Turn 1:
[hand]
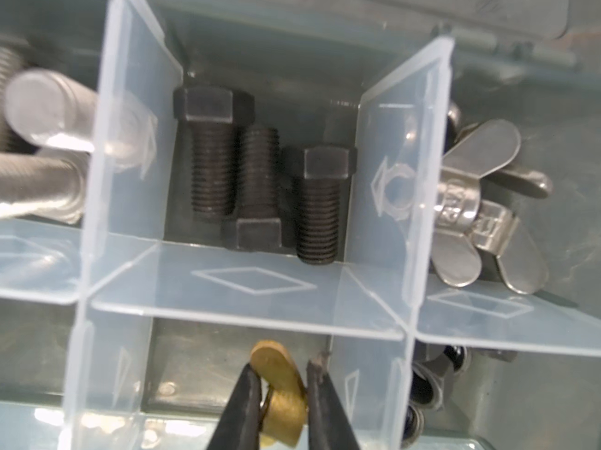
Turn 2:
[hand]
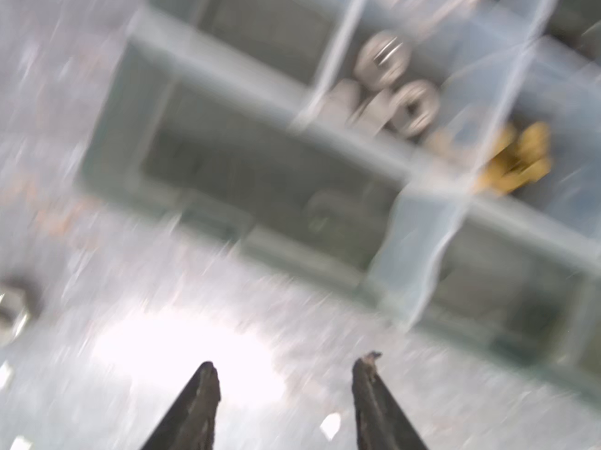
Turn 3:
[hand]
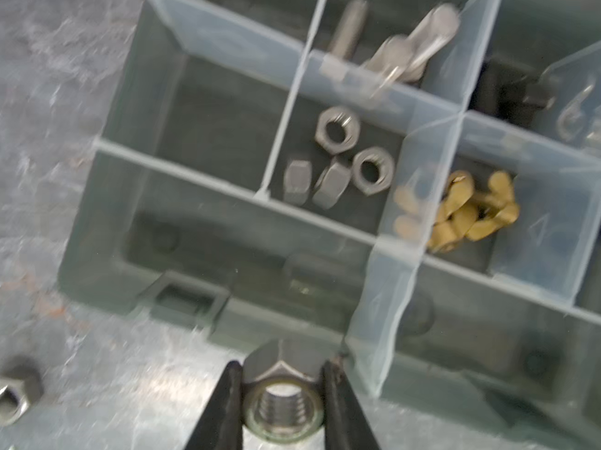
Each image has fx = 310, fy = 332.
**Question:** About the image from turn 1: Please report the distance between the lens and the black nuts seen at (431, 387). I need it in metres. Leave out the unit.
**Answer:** 0.120

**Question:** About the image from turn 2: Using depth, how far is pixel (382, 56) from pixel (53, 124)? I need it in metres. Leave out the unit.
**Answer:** 0.180

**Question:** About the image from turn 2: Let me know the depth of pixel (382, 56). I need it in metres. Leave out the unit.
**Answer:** 0.170

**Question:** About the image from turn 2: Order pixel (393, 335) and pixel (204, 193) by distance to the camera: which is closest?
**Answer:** pixel (204, 193)

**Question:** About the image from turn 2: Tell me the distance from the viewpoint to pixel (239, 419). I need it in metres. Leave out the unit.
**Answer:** 0.195

